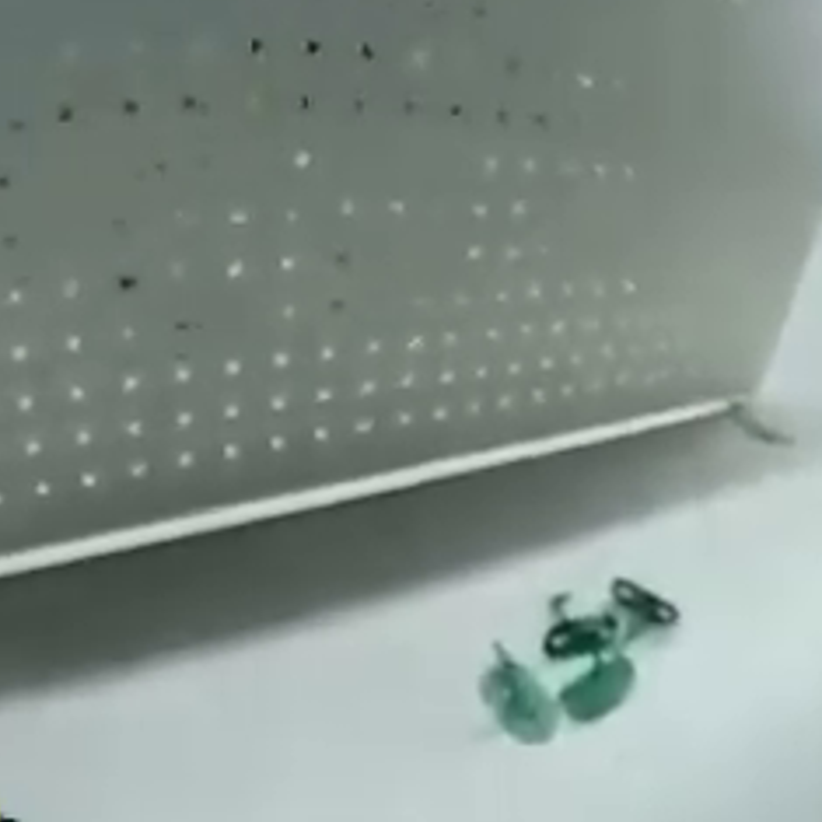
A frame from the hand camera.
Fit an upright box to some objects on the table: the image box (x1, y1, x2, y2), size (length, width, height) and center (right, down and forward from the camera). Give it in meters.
- green plastic clip: [542, 595, 623, 661], [0.041, 0.020, 0.015], [0.089, 0.118, 0.367] m

